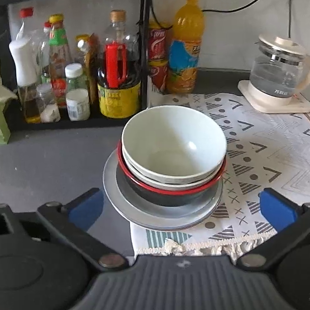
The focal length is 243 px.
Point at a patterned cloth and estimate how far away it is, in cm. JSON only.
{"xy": [289, 149], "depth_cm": 55.7}
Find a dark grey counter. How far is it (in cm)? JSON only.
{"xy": [33, 162], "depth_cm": 43.8}
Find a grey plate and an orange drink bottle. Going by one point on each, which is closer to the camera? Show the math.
Grey plate: at (120, 192), depth: about 36.0 cm
Orange drink bottle: at (185, 45), depth: about 58.9 cm
Compare the depths: 36.0 < 58.9
Closer: grey plate
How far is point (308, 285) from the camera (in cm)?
4.6
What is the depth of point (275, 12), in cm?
65.8
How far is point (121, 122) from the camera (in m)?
0.55
